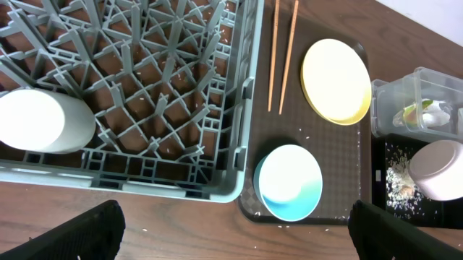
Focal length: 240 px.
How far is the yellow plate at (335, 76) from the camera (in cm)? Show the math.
Real size ≈ 17.9 cm
Edge pixels: (336, 40), (336, 123)
Apparent size = 123 − 40 = 83 px
Depth = focal length × real size / apparent size = 240 × 17.9 / 83 = 51.8 cm
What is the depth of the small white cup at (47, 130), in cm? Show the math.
Real size ≈ 6.0 cm
Edge pixels: (47, 91), (47, 152)
Apparent size = 152 − 91 = 61 px
Depth = focal length × real size / apparent size = 240 × 6.0 / 61 = 23.6 cm
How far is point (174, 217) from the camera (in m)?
0.348
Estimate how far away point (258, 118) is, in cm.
42.1
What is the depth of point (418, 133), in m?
0.483
